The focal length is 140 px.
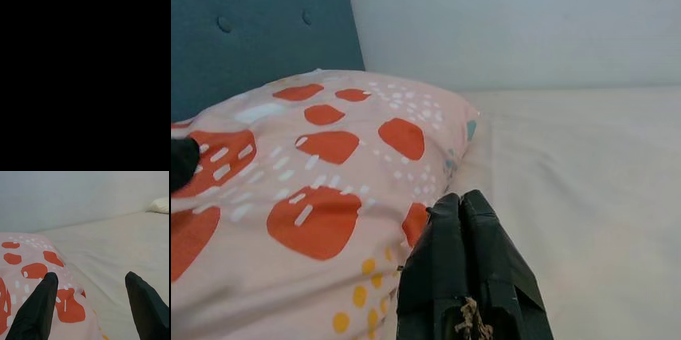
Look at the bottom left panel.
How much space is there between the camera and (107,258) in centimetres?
54.7

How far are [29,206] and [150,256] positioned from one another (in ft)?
2.182

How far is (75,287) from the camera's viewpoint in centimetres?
25.9

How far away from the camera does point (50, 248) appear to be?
41.5cm

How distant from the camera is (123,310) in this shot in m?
0.343

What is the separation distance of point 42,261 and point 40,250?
2.50 inches

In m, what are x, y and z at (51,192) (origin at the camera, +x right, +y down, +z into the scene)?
(-0.189, -0.361, 0.809)

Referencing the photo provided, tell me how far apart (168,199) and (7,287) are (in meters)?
1.362

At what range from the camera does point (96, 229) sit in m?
0.835

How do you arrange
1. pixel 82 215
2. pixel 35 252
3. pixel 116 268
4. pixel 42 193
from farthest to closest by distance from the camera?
pixel 82 215 > pixel 42 193 > pixel 116 268 > pixel 35 252

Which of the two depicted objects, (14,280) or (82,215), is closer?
(14,280)

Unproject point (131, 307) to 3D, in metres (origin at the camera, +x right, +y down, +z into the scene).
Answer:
(0.031, 0.034, 0.095)

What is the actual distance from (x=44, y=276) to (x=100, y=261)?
44.2cm

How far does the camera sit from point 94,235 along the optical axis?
2.493 ft

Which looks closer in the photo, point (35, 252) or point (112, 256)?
point (35, 252)

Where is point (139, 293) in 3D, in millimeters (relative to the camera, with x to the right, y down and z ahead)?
(32, 22, 83)

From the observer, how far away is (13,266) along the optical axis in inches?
10.02

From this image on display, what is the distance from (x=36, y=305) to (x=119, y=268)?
0.439 m

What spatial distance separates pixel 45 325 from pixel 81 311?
0.514ft

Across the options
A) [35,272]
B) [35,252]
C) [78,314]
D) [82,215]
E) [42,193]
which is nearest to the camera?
[78,314]

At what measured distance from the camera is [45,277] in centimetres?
9.7

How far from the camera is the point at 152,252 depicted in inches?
22.30

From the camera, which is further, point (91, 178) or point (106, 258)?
point (91, 178)
